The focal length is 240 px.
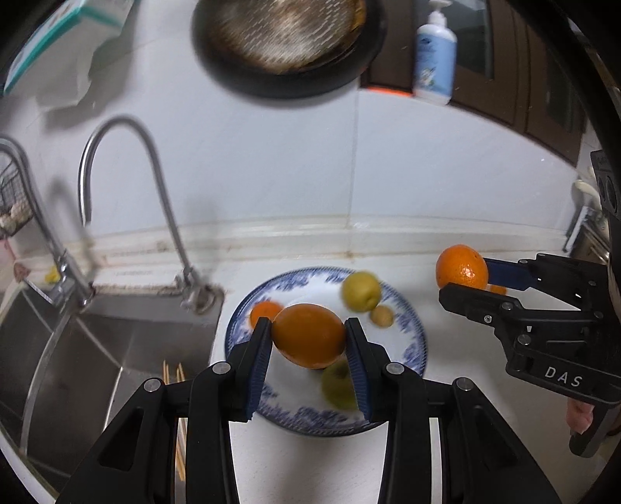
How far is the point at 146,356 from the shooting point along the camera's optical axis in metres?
0.320

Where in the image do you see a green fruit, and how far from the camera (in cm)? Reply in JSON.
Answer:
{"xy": [361, 291], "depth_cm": 25.2}

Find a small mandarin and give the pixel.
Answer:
(264,312)

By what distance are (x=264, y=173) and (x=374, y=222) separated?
17.7 centimetres

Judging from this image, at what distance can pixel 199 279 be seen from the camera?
0.942 feet

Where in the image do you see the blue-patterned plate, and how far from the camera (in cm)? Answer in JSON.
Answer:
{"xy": [411, 330], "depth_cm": 24.1}

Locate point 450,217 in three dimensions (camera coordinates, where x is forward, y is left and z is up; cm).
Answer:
(34.7, -24.1, 7.7)

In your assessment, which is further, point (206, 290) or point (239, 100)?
point (206, 290)

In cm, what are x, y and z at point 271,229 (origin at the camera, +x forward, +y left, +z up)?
(34.1, 5.2, 4.9)

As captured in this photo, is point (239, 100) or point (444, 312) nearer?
point (239, 100)

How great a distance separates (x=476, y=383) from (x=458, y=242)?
10.08 inches

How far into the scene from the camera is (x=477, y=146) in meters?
0.266

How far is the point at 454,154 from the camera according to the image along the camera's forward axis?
0.913 ft

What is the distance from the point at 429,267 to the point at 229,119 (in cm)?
35.7

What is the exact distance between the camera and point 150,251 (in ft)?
1.109

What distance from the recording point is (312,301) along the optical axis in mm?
287

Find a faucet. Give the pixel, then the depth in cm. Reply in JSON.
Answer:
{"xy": [160, 176], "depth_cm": 19.1}

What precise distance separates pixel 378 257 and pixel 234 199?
234mm

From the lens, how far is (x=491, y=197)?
0.321 m

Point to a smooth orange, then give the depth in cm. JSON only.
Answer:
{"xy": [309, 335], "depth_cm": 10.0}

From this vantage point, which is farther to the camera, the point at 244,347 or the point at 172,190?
the point at 172,190

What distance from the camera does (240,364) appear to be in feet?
0.261
